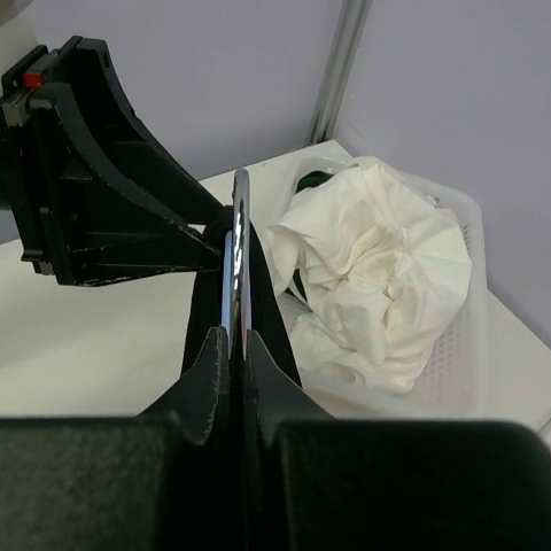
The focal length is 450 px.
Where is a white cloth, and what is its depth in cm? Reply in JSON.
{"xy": [381, 258], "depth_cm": 52.6}
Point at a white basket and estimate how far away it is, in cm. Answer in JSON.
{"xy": [450, 389], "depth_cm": 47.6}
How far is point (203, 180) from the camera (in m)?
0.728
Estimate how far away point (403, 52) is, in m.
0.634
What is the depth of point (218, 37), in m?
0.598
